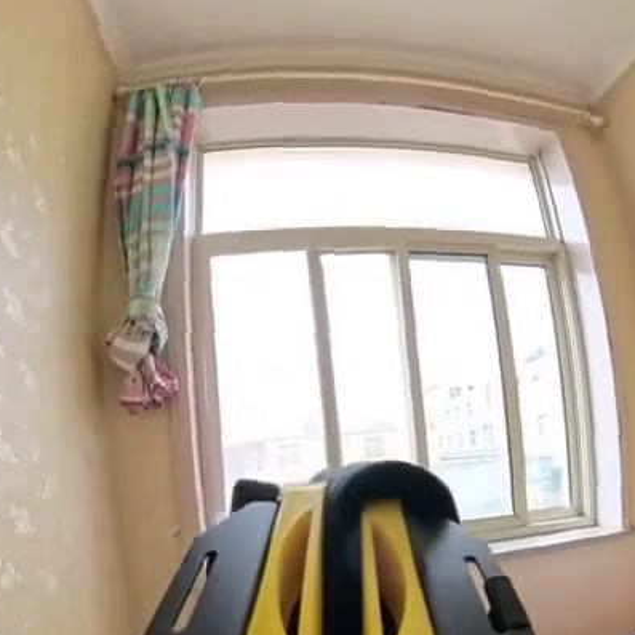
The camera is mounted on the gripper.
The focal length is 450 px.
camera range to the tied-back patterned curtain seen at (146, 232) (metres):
1.611
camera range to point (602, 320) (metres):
1.777
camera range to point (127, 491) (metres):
1.469
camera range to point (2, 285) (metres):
1.021
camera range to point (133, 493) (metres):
1.468
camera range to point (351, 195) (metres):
2.128
